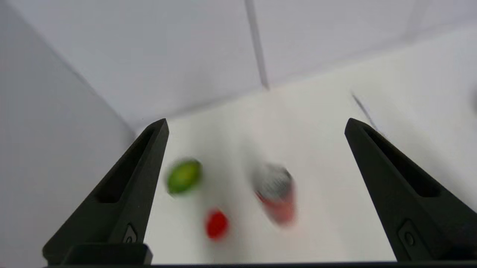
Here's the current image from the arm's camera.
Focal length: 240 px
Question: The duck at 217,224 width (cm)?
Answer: 4

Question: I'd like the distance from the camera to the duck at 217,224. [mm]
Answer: 470

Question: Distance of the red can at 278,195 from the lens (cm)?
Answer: 35

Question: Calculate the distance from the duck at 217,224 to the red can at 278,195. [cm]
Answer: 18

